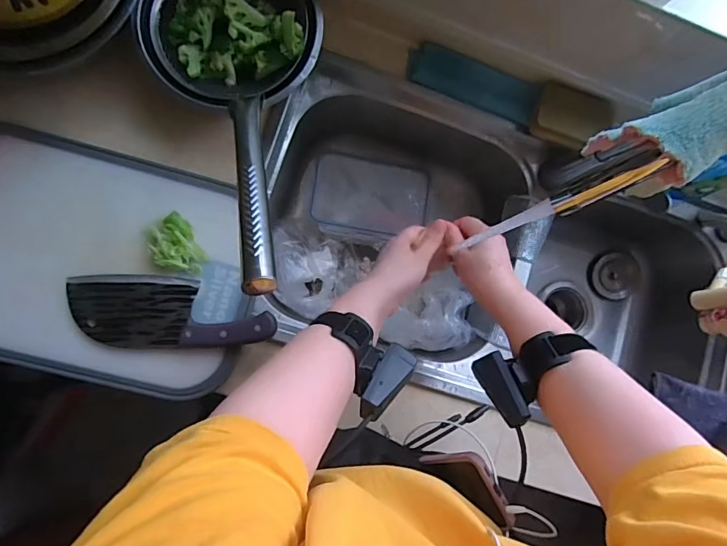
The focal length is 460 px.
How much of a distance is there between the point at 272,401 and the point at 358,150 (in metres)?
0.52

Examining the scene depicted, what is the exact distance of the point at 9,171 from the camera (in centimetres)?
54.0

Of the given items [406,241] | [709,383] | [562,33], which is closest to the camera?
[406,241]

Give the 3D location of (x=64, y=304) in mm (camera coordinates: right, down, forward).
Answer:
(-357, 37, 544)

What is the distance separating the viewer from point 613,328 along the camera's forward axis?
0.81 metres

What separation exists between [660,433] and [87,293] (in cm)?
60.6

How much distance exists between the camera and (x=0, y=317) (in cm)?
53.7

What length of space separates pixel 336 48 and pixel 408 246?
297 mm

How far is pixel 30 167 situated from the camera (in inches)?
21.42

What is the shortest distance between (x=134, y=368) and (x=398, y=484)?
0.35 m

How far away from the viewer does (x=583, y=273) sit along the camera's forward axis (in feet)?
2.76

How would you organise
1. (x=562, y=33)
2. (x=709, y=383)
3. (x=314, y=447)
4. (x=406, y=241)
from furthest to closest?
(x=709, y=383)
(x=562, y=33)
(x=406, y=241)
(x=314, y=447)

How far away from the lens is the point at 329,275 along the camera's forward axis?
73.0cm

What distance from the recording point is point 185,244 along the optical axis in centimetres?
55.4

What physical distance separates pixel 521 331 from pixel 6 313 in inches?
23.02

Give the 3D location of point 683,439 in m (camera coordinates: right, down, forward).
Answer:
(0.242, 0.126, 0.345)

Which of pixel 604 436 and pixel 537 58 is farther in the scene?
pixel 537 58

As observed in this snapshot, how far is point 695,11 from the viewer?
63.7 cm

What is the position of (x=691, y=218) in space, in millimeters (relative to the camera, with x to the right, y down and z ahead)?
(503, -84, 698)

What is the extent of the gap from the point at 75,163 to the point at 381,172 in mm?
421

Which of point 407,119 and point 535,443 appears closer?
point 535,443

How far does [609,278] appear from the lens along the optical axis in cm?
82.0

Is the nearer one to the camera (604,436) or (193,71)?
(604,436)
